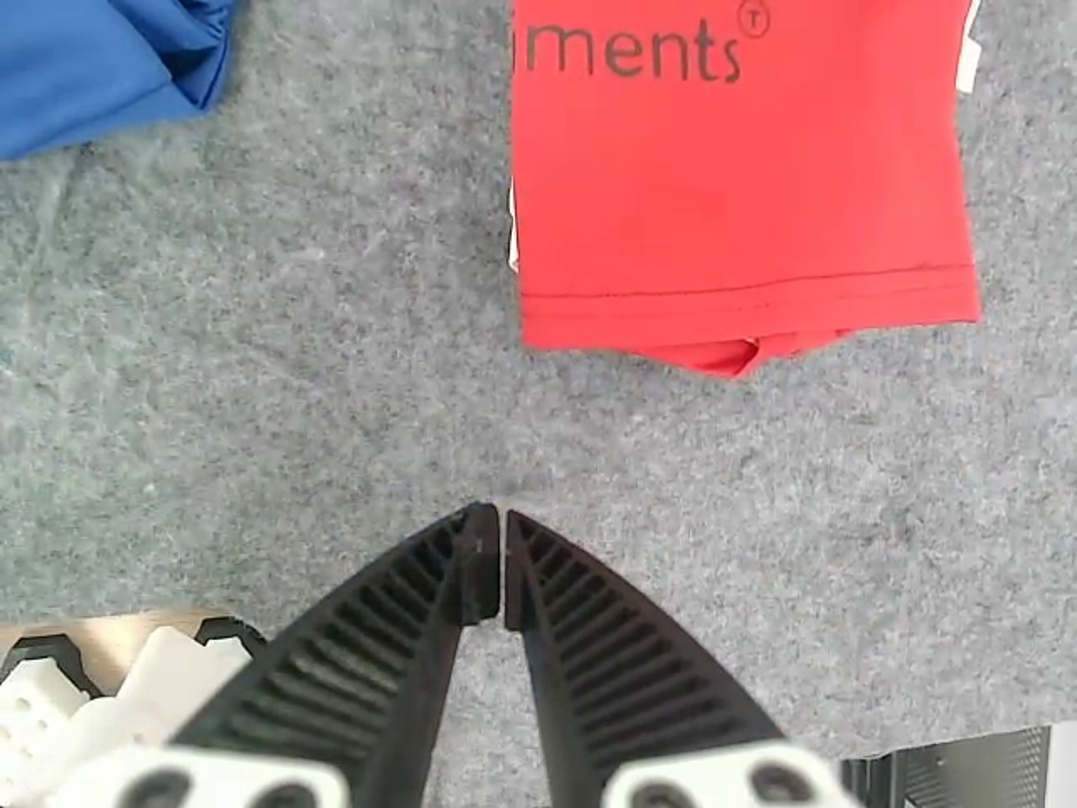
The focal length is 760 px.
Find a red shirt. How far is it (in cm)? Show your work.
Pixel: (737, 167)
Opposite edges: (515, 187), (961, 187)
Size in pixels = 961 − 515 = 446 px
Physical size ≈ 13.7 cm
Depth = focal length × physical size ÷ size in pixels = 760 × 13.7 ÷ 446 = 23.3 cm
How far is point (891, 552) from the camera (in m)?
0.31
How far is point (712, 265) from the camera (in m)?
0.23
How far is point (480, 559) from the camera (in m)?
0.12
